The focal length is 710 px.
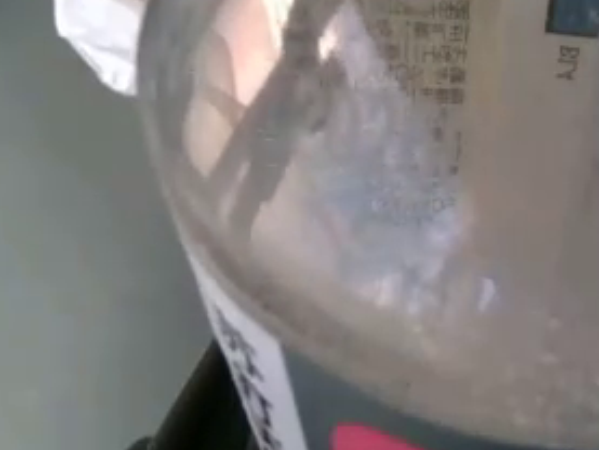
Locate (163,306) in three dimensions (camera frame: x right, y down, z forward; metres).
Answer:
(-0.253, 0.157, 1.393)

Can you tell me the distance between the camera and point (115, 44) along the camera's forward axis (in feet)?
1.787

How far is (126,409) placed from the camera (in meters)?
1.311

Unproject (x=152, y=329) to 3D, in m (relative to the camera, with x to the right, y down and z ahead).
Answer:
(-0.270, 0.199, 1.371)

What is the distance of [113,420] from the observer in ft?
4.281

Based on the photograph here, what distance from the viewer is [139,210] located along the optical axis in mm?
1521

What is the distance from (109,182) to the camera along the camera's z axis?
5.158 feet

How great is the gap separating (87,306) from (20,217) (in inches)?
10.13

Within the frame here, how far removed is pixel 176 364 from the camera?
1.320m

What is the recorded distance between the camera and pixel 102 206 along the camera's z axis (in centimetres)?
154.3

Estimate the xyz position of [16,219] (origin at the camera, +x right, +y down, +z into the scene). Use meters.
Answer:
(-0.562, -0.006, 1.542)

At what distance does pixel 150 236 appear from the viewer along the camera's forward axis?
1.479 meters

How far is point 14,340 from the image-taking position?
1409 mm
